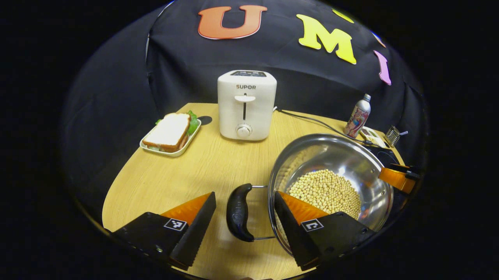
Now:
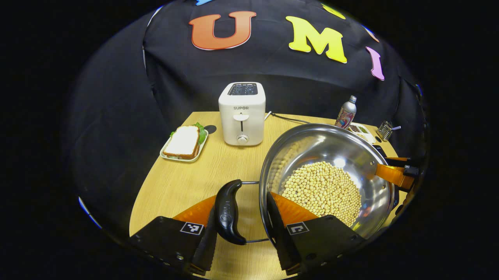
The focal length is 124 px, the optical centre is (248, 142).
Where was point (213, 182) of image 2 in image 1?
[200, 184]
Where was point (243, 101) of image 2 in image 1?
[249, 81]
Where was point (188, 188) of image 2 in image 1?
[165, 190]
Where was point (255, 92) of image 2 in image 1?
[264, 76]
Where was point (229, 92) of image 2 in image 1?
[232, 74]
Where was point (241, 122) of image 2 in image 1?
[244, 106]
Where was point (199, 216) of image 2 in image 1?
on the gripper
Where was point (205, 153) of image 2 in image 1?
[194, 146]
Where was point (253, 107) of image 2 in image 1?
[261, 88]
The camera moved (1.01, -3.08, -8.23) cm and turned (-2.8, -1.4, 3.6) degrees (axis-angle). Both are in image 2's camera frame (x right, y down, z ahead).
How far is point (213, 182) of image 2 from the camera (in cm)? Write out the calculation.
Match in image 1: (200, 184)
Lens distortion: too large to triangulate
Estimated depth ≈ 27.9 cm
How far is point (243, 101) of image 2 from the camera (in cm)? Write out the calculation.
Match in image 1: (249, 81)
Lens distortion: too large to triangulate
Estimated depth ≈ 28.0 cm
